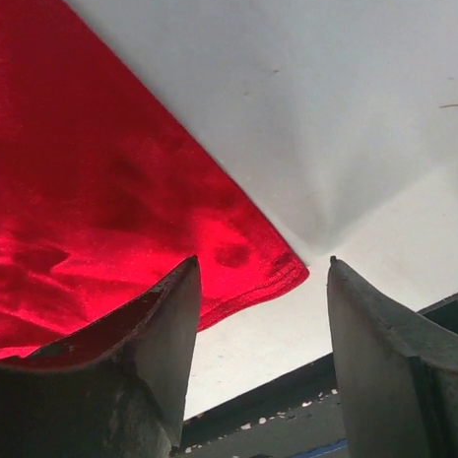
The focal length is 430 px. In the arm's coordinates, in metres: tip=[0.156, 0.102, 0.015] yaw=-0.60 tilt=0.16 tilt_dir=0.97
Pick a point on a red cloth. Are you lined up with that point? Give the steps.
Red cloth: pixel (36, 191)
Going straight down, the gripper lands at: (264, 251)
Gap right in the picture ≈ -0.073 m
Gap up in the picture ≈ 0.029 m
Picture right, in the arm's axes = (cos(yaw), sin(yaw)) = (cos(-0.60), sin(-0.60)) = (0.825, -0.565)
Picture up, in the arm's axes = (-sin(yaw), cos(yaw)) = (0.565, 0.825)
Move = gap right × picture right + gap up × picture up = -0.073 × (0.825, -0.565) + 0.029 × (0.565, 0.825) = (-0.044, 0.065) m
Target = tip + move = (0.156, 0.102) + (-0.044, 0.065) = (0.112, 0.167) m
Distance to move = √((-0.044)² + 0.065²) = 0.078 m
Lined up (within 0.02 m)? 0.078 ≥ 0.02, so no
